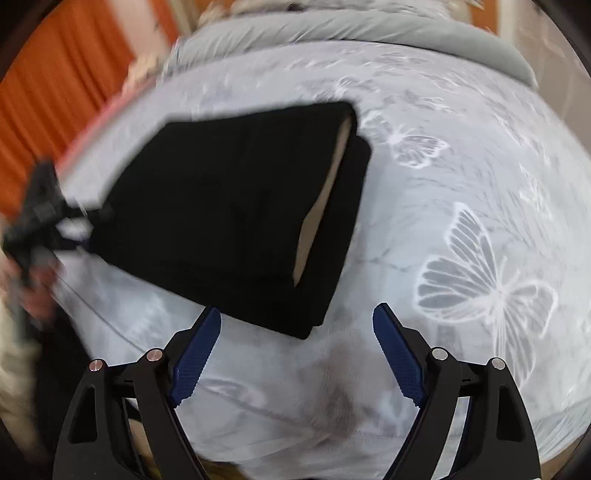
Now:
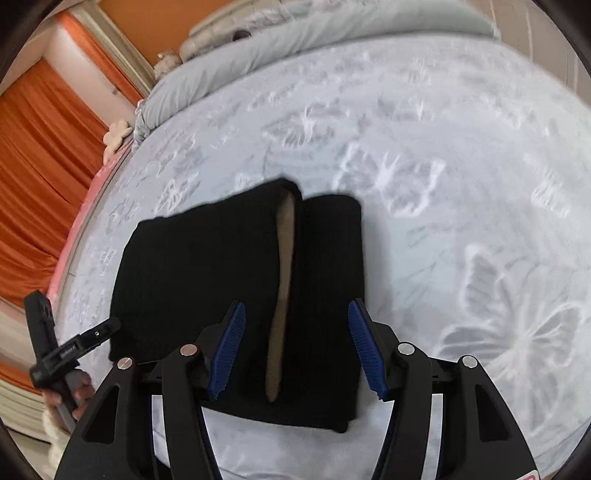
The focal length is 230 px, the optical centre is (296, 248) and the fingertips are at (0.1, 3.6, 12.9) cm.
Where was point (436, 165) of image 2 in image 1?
[441, 143]
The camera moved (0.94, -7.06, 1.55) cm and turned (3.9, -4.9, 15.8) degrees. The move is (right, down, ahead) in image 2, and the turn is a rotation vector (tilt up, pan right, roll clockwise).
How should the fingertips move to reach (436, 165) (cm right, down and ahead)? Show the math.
In image 1: (441, 143)
Lens distortion: too large to triangulate
Depth ≈ 19.1 cm
Right of the camera ≈ 14.2 cm
Down from the camera ≈ -8.5 cm
Offset = (right, down, depth) − fingertips = (14.2, -8.5, 19.1) − (0.1, 3.6, 12.9) = (14.1, -12.1, 6.2) cm
Is that point where the fingertips would close? no
